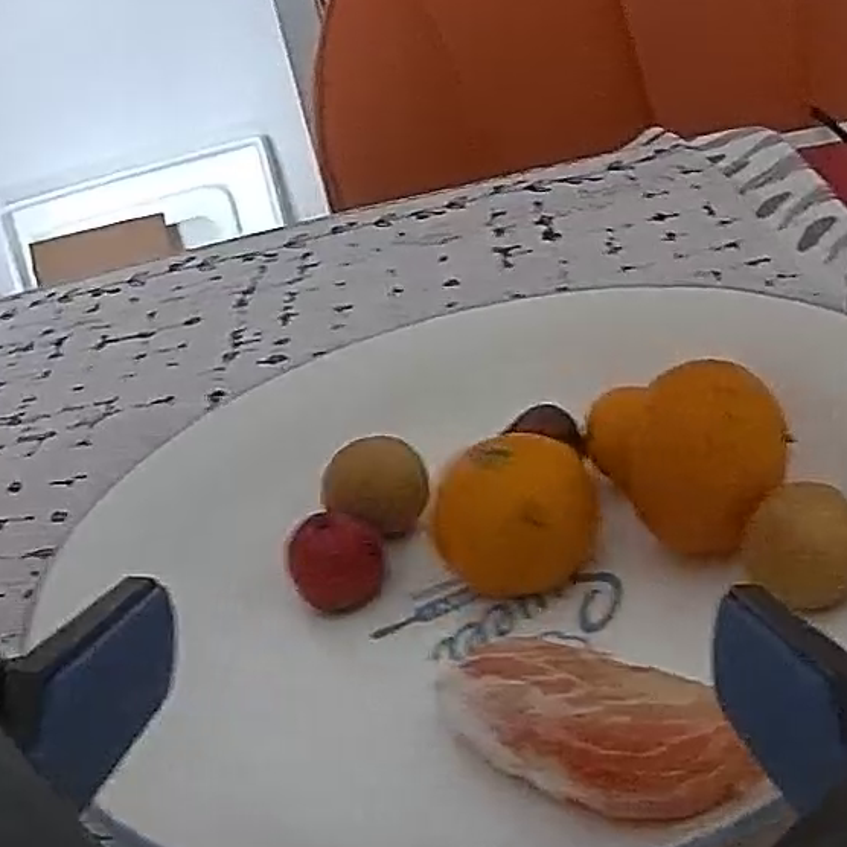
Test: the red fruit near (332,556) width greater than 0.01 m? yep
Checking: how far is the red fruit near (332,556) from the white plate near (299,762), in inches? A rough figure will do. 2
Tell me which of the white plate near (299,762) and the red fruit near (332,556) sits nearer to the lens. white plate
